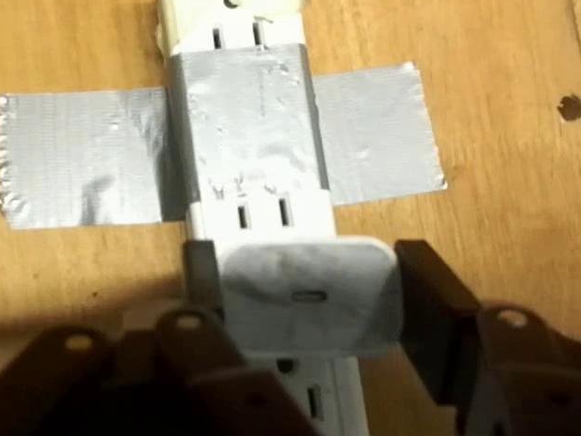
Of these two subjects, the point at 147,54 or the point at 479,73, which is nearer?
the point at 147,54

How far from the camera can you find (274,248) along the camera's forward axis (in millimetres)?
167

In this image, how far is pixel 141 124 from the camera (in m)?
0.234

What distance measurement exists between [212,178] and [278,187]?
0.80 inches

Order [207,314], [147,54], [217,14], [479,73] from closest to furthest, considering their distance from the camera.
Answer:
[207,314], [217,14], [147,54], [479,73]

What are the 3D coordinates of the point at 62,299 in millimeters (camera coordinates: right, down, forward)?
(-75, 27, 217)

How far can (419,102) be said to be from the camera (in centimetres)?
25.6

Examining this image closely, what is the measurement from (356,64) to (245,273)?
0.119 m

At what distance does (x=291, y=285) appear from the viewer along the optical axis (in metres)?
0.165

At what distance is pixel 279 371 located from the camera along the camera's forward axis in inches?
7.78

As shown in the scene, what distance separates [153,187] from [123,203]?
0.038 feet

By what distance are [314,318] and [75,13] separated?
0.146 m

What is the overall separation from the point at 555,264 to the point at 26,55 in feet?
0.646

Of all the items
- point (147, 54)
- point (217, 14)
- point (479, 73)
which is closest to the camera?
point (217, 14)

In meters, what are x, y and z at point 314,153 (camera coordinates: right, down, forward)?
(0.007, -0.020, 0.215)

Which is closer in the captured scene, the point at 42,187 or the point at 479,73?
the point at 42,187

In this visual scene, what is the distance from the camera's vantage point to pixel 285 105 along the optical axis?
216 mm

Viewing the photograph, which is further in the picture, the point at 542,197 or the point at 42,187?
the point at 542,197

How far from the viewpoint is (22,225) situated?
0.220 meters

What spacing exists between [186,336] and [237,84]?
0.375ft

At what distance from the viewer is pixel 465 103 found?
260 millimetres

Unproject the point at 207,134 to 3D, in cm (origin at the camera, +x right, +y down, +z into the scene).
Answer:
(-2.5, -2.5, 21.0)

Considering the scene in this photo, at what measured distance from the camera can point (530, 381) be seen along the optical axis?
10.4 cm
